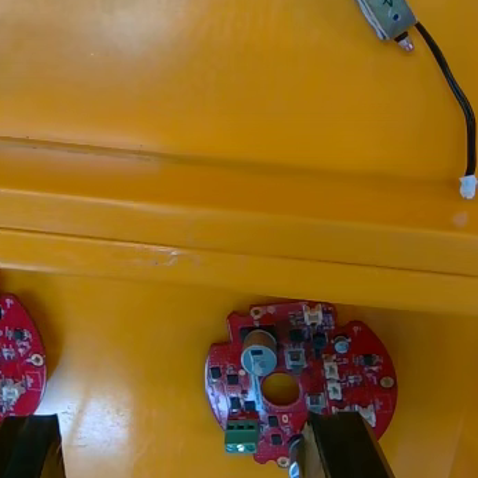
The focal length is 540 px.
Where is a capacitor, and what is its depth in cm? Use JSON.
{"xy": [261, 351], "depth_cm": 24.5}
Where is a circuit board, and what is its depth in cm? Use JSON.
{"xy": [327, 368], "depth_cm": 25.5}
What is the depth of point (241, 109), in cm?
24.2
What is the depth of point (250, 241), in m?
0.189
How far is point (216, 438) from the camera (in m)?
0.280
